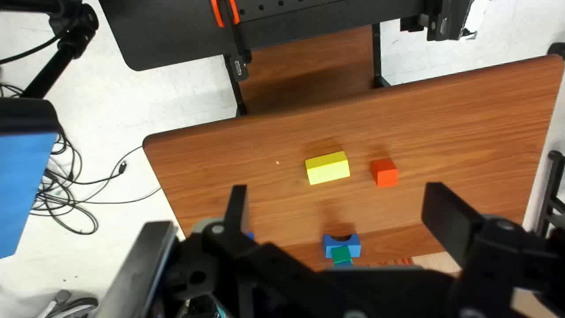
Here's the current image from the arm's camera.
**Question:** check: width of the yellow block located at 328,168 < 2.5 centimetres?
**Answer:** No

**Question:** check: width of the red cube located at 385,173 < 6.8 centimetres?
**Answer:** Yes

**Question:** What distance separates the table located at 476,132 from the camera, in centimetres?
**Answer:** 48.3 centimetres

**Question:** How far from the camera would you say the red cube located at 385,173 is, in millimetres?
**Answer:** 480 millimetres

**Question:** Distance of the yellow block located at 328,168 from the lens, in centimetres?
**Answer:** 47.7 centimetres

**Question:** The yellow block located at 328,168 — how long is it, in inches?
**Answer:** 2.5 inches

